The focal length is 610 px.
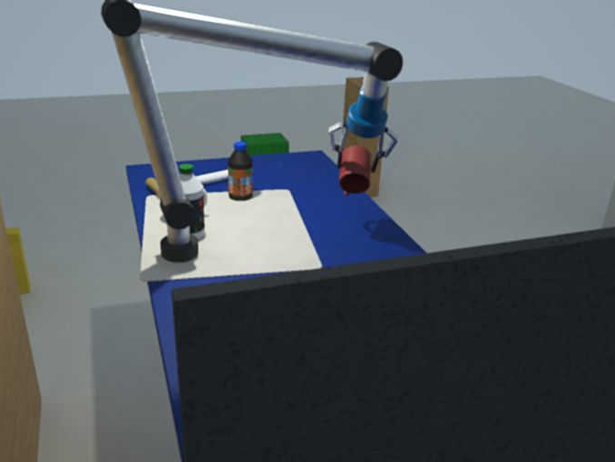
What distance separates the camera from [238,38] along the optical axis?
1.061 metres

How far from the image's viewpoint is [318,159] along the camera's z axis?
1839 millimetres

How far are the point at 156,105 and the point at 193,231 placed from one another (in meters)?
0.325

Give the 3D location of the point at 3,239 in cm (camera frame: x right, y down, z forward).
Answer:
(-83.5, 2.4, 166.0)

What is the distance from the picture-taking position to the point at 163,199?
3.973 feet

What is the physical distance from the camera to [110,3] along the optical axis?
3.293ft

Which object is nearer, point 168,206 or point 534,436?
point 534,436

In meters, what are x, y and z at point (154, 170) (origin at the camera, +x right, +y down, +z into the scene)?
(-0.299, -0.119, 1.178)

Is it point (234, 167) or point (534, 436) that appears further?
point (234, 167)

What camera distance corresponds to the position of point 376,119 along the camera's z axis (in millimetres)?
1220

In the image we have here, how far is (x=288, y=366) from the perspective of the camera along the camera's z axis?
585mm

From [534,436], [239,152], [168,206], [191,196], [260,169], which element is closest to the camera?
[534,436]

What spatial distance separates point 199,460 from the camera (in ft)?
1.977

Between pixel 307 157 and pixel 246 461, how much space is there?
4.324ft

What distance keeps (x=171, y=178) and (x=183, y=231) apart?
0.121 meters

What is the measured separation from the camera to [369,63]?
1.108m

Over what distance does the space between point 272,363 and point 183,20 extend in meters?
0.697

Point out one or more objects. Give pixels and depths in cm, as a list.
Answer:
- mug (355,164): 132.9 cm
- bottle (240,173): 150.9 cm
